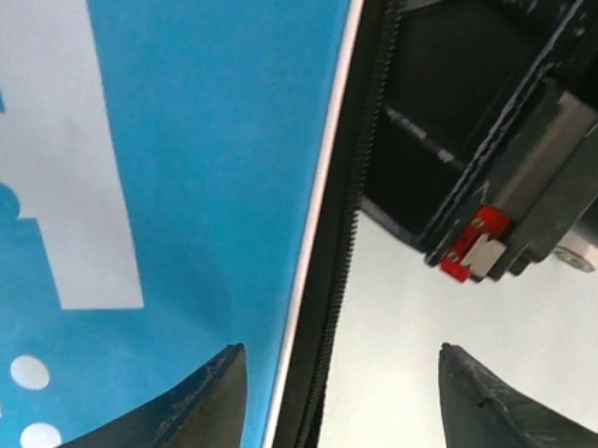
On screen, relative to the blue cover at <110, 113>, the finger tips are lower.
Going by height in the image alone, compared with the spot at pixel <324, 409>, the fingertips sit higher.
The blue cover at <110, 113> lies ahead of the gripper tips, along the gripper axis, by 0.039m.
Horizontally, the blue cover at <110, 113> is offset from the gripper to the left.
